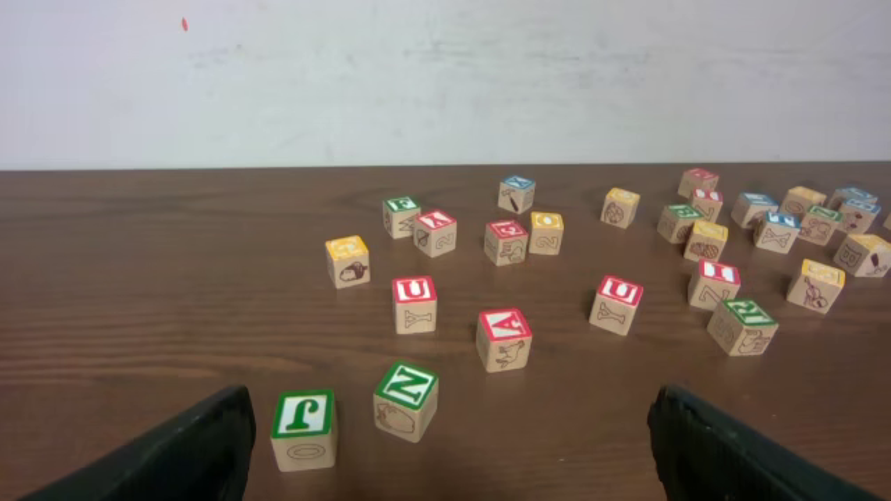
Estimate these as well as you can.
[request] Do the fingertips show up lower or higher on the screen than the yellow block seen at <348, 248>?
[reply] lower
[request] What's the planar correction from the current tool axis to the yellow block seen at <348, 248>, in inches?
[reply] left 3.3 in, down 3.6 in
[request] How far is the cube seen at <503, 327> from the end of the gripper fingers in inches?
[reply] 8.4 in
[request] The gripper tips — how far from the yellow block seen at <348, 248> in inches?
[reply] 11.7 in
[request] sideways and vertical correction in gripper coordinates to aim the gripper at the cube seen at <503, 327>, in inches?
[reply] right 1.5 in, down 4.3 in
